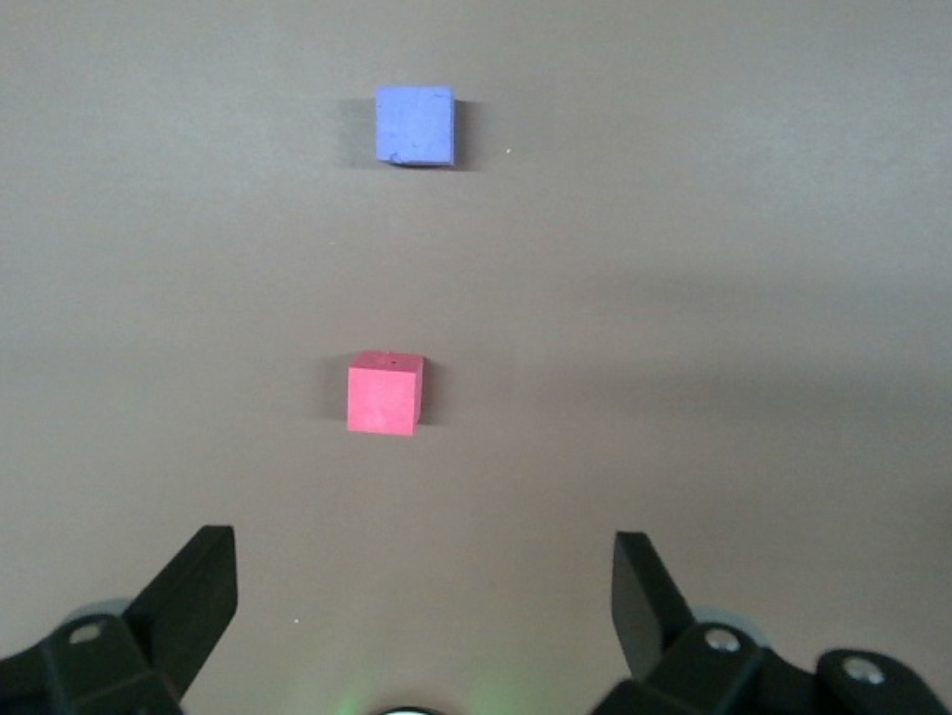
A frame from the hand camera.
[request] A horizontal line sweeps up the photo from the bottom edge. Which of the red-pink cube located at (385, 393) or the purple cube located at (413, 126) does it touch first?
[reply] The red-pink cube
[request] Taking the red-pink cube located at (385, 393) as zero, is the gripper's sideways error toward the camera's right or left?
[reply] Right
